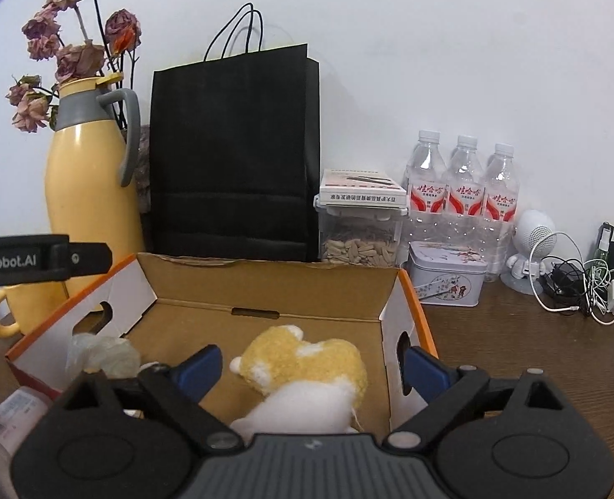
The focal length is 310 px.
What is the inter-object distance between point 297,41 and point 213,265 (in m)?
0.38

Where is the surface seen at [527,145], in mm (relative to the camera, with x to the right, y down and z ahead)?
(369, -187, 406)

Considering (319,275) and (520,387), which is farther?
(319,275)

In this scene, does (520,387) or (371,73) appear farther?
(371,73)

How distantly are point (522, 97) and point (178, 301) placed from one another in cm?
61.9

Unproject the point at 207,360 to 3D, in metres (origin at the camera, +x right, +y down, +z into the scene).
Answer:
(-0.041, 0.045, 0.117)

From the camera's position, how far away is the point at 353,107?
0.45 m

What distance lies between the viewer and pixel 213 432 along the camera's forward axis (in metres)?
0.06

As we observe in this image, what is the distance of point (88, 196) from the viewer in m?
0.31

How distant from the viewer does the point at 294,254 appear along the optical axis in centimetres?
42.5

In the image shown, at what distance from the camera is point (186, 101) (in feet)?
1.29

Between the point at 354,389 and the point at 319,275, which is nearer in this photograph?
the point at 354,389

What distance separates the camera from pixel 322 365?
0.20 m

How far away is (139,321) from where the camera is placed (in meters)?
0.34

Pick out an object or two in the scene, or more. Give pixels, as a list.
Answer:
- crumpled pale bag (105, 353)

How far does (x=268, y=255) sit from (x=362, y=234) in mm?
134

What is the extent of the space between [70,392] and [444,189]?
0.47 meters

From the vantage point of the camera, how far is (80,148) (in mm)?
294
